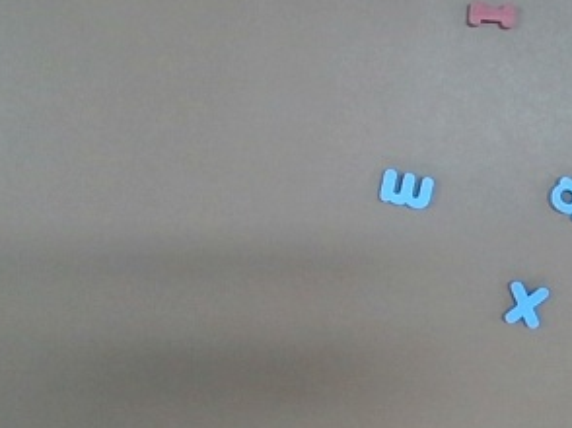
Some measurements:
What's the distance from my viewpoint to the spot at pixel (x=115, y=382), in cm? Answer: 60.5 centimetres.
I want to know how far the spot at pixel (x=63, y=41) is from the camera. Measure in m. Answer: 0.588 metres.
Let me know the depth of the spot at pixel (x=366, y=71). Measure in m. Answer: 0.553 metres.
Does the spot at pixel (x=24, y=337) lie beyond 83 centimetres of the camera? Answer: No.
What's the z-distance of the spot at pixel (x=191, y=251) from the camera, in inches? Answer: 23.1 inches.
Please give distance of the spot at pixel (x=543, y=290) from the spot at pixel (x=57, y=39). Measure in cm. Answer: 40.5 centimetres.
